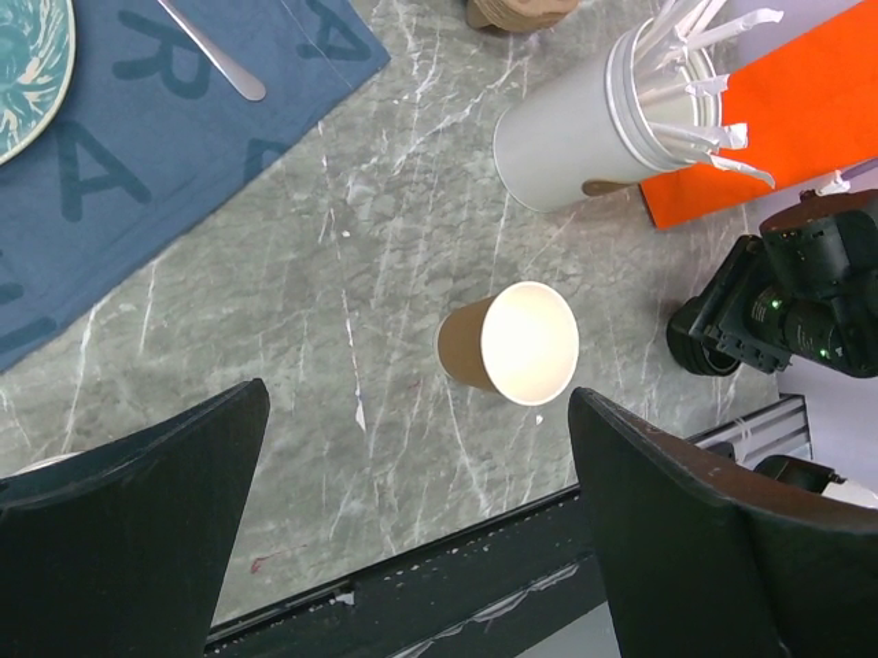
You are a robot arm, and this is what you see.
**If the hand keeps moving straight where it points, how far until the fingertips are level with the placemat seen at (154, 140)? Don't use digits.**
Twenty-three centimetres.

**How big is the sideways gap from the hand to the plate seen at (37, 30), and which way? Don't use digits.**
Twenty-two centimetres to the left.

**What lateral correction lines the TCP up with the cup seen at (511, 343)? Don't use digits.**
Six centimetres to the right.

**Which way must you shift to be aligned with the placemat seen at (154, 140): left or right?**
Left.

**how far do I still have to push forward to be even with the plate
Don't use digits.**
Twenty-four centimetres.

**fingertips to the spoon, forward component along the tool axis only? Don't use digits.**
Twenty-nine centimetres.

